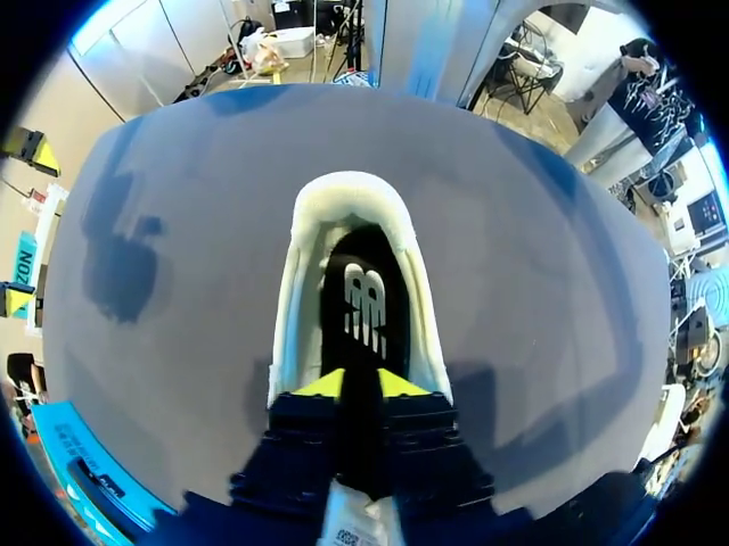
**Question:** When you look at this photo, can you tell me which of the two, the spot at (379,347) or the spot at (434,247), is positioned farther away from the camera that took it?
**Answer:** The spot at (434,247)

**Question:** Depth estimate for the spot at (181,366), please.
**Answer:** Around 177 mm

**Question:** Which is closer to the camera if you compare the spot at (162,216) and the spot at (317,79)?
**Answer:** The spot at (162,216)

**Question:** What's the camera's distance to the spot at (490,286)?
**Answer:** Around 198 mm

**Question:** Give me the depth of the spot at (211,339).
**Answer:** Around 184 mm

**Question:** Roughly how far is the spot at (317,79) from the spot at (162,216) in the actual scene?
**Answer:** Around 1668 mm

